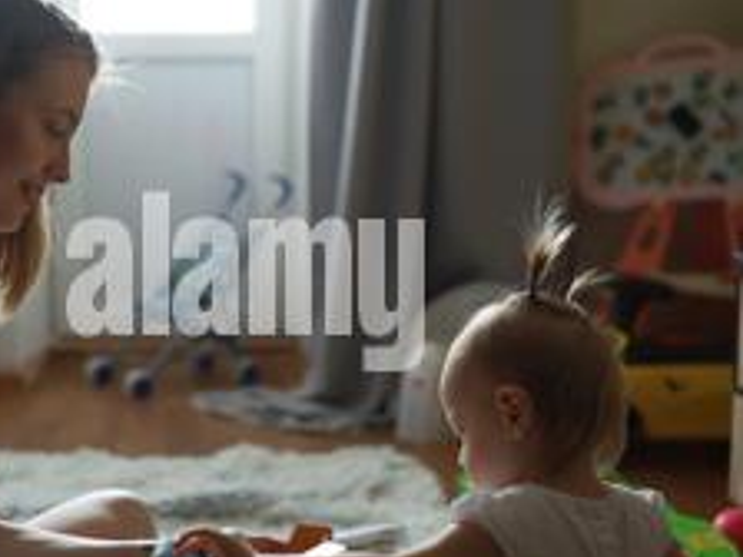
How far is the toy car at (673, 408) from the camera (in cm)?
278.3
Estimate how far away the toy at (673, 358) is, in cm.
285.9
